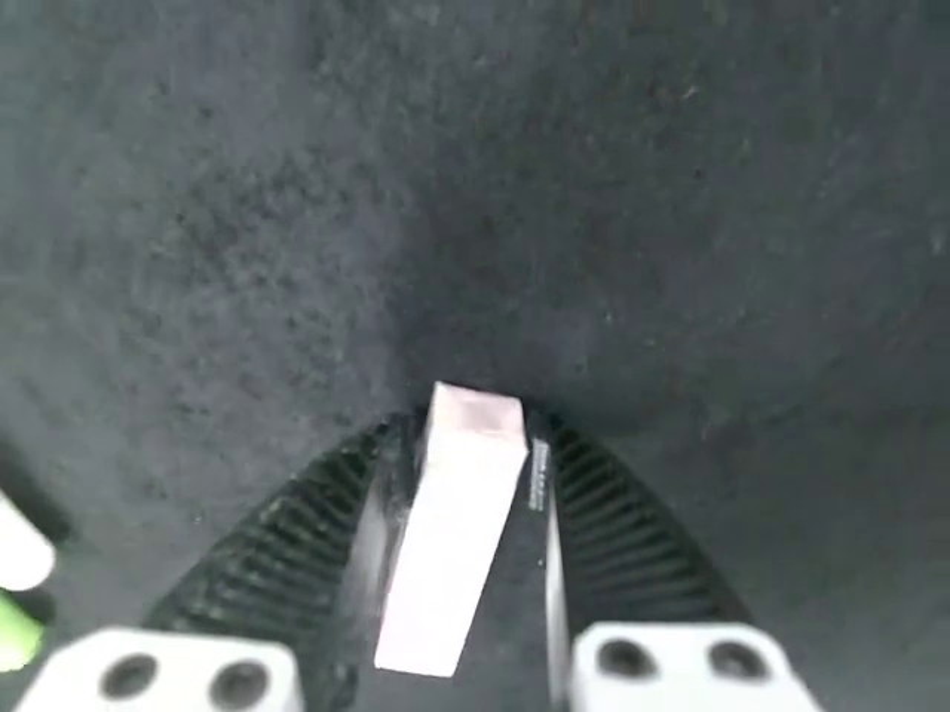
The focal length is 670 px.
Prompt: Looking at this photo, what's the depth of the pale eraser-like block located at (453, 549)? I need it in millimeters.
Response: approximately 123 mm

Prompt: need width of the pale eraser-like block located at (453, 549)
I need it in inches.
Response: approximately 0.7 in

